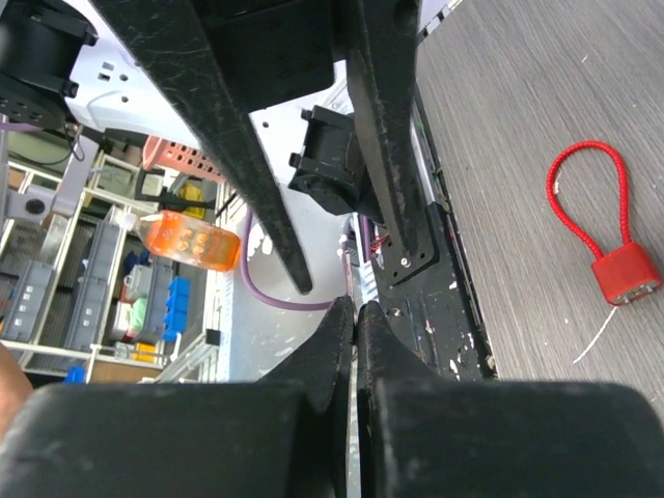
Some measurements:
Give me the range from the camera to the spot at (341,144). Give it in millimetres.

427 millimetres

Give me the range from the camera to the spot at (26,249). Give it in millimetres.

3720 millimetres

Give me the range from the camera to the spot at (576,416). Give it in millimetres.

31 millimetres

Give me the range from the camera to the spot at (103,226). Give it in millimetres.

4035 millimetres

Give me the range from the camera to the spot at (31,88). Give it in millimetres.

358 millimetres

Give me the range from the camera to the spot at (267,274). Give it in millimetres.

740 millimetres

